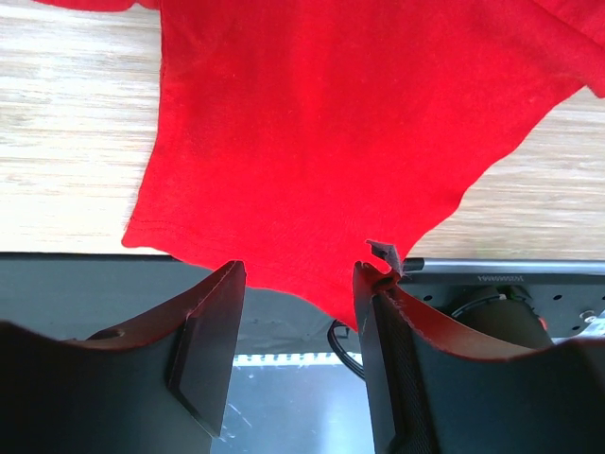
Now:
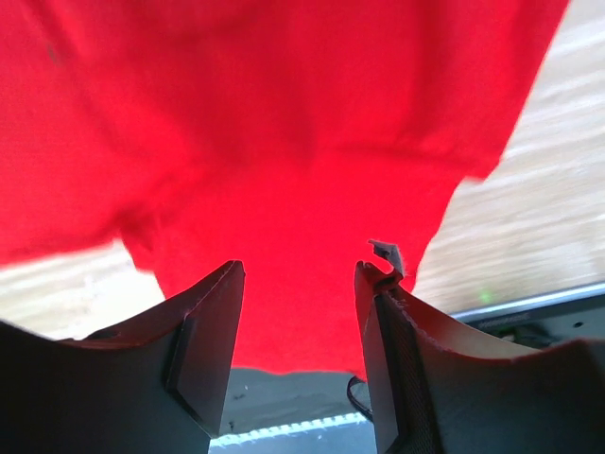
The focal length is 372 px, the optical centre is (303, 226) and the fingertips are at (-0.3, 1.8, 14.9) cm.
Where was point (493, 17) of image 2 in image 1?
out of view
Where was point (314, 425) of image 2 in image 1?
[279, 360]
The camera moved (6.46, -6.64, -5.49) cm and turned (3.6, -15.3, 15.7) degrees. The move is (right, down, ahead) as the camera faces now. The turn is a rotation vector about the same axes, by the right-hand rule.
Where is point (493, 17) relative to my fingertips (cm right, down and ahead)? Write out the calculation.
Same point in image 1: out of view, so can't triangulate
Depth ≈ 15.0 cm
Right of the camera ≈ 7.8 cm
Down from the camera ≈ -8.6 cm
From the fingertips = (right, down, depth) - fingertips = (7.8, -8.6, 15.0) - (-0.3, 1.8, 14.9) = (8.1, -10.4, 0.1) cm
Is that point where the fingertips would close? no
